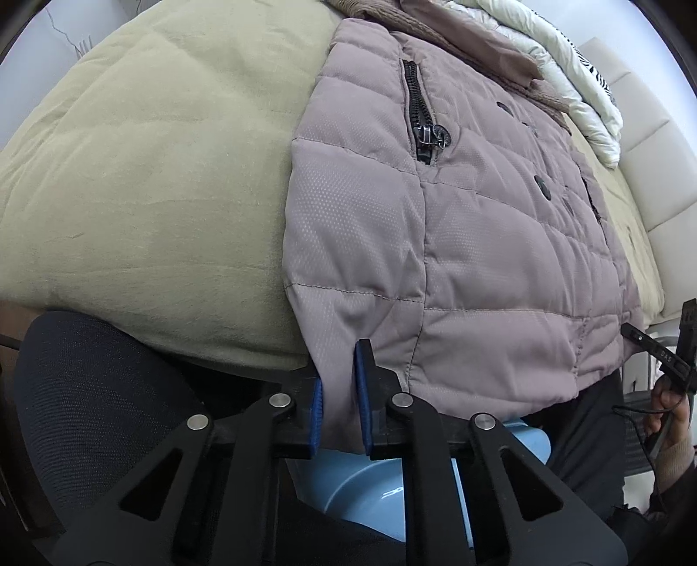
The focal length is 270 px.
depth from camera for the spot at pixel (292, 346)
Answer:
Looks like 0.123m.
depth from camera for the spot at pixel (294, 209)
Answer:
Looks like 0.111m.
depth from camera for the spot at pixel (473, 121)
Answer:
Looks like 0.176m.
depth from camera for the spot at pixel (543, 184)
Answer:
Looks like 0.183m.
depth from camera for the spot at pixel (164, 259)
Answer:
Looks like 0.104m.
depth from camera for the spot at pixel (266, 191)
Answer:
Looks like 0.120m.
